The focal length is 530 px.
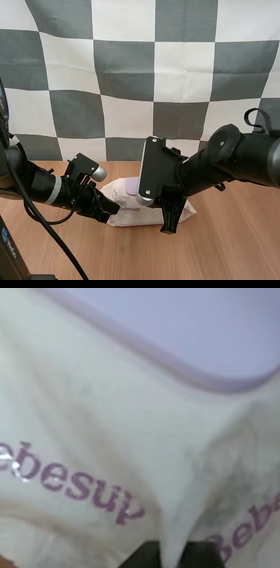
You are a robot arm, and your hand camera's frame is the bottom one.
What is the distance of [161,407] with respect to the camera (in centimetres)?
12.0

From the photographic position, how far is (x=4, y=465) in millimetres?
130

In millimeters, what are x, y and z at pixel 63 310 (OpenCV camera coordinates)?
(-17, -27, 128)

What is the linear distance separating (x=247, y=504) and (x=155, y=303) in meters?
0.054

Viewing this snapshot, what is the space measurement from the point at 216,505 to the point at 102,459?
2.8cm

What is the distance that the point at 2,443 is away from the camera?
0.130 m

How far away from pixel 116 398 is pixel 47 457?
2.2cm

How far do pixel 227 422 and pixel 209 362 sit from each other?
0.047 feet

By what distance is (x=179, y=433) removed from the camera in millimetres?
118

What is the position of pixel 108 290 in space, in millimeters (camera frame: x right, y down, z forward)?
(-7, -32, 127)

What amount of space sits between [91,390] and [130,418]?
0.011m

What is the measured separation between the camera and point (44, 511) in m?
0.130

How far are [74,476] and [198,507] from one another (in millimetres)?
30

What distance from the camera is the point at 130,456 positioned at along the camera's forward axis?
0.118m

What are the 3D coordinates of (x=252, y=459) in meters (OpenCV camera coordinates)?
(0.027, 0.008, 0.127)

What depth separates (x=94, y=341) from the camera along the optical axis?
0.410 ft

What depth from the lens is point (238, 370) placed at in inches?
4.75

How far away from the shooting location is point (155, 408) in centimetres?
12.0
